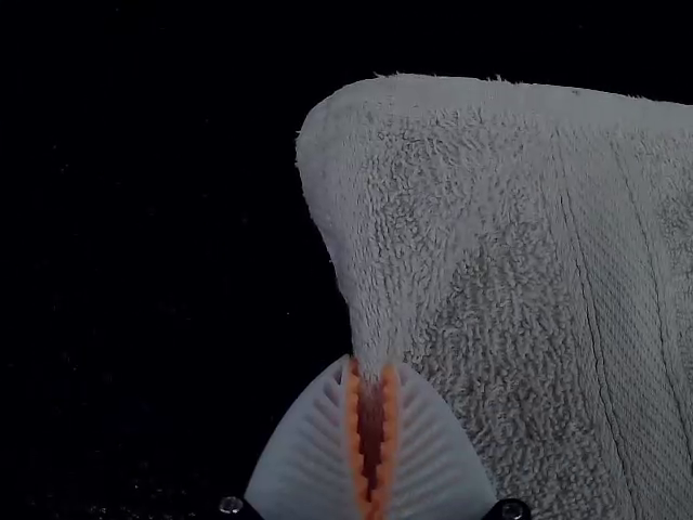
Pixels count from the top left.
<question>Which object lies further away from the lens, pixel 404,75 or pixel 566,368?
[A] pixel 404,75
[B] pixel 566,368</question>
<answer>[A]</answer>
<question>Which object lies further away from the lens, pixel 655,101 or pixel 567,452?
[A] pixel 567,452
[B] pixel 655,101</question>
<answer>[B]</answer>
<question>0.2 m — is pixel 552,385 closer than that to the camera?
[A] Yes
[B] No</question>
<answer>[A]</answer>
